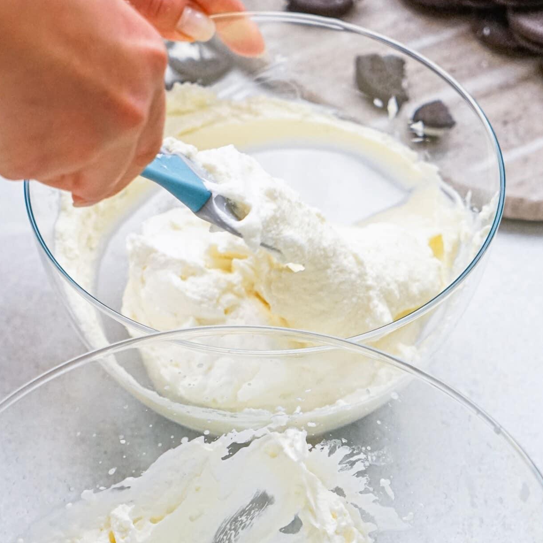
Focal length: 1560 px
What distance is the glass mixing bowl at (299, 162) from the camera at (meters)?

0.738 meters.

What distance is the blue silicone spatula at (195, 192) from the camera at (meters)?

0.622 meters.

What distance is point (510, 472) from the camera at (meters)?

0.560 meters.

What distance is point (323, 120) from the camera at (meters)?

0.749 meters.

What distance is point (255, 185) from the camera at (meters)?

0.631 meters.

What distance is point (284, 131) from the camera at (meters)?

0.750 meters.

